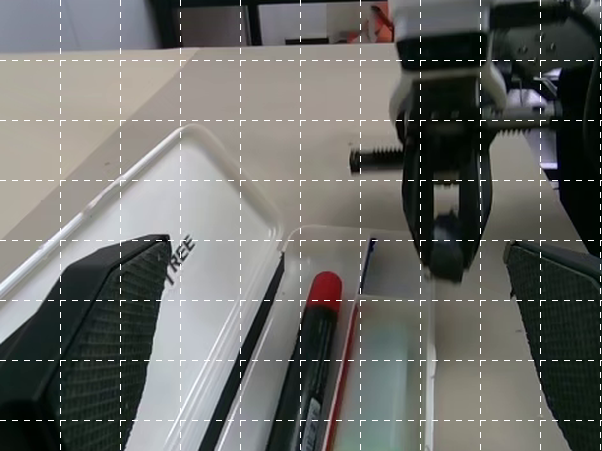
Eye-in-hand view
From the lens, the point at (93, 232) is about 21cm away.
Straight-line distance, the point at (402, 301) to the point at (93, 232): 15cm.
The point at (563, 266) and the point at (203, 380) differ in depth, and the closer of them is the point at (563, 266).
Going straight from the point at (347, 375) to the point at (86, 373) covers 17cm.
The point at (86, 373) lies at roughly 6cm from the camera.
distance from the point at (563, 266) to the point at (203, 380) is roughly 17cm
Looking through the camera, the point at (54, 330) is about 6cm away.
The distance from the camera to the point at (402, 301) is 25cm.
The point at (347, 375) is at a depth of 22cm.
